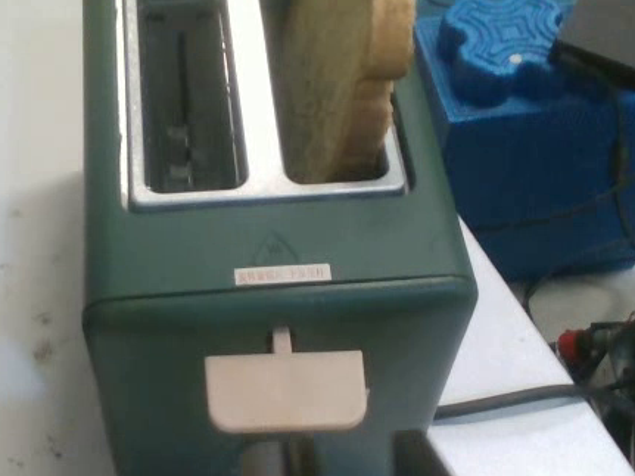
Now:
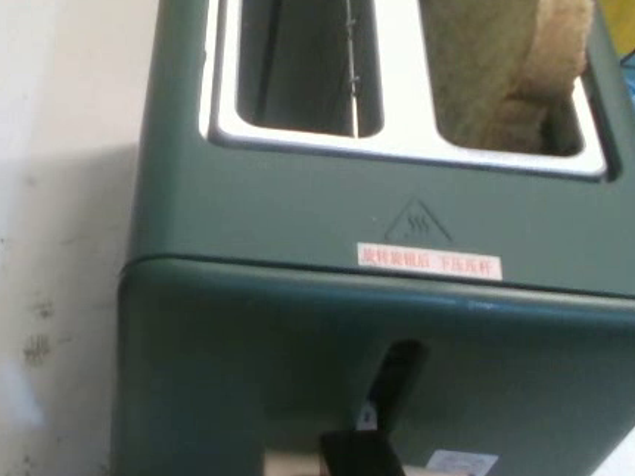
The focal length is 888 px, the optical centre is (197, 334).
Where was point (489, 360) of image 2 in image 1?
[337, 331]
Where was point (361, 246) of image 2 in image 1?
[237, 271]
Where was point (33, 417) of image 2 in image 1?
[48, 405]
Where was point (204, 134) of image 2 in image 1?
[124, 206]
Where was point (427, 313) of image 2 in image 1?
[286, 309]
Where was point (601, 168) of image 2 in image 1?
[402, 183]
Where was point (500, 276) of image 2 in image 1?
[330, 276]
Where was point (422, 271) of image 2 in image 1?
[278, 282]
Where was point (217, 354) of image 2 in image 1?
[156, 355]
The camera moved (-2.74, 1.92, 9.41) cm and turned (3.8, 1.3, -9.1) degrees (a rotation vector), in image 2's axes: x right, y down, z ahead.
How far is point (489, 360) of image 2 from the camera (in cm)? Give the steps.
Match in image 1: (337, 331)
Lens distortion: small
Corrected for the turn = (337, 331) rotated by (-3.8, -1.3, 9.1) degrees = (311, 410)
Parallax in x = 311 - 489 = -178 px
Pixels from centre = 311 - 197 = 114 px
Depth = (focal length · move right - pixels from centre · move ahead) / parallax = (888 · (-2.74) - 114 · 9.41) / (-178) = (-2433.12 - 1072.74) / (-178) = -3505.86 / (-178) = 19.7 cm
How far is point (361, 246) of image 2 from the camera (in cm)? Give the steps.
Match in image 1: (237, 271)
Lens distortion: small
Corrected for the turn = (237, 271) rotated by (-3.8, -1.3, 9.1) degrees = (222, 335)
Parallax in x = 222 - 361 = -139 px
Pixels from centre = 222 - 197 = 25 px
Depth = (focal length · move right - pixels from centre · move ahead) / parallax = (888 · (-2.74) - 25 · 9.41) / (-139) = (-2433.12 - 235.25) / (-139) = -2668.37 / (-139) = 19.2 cm
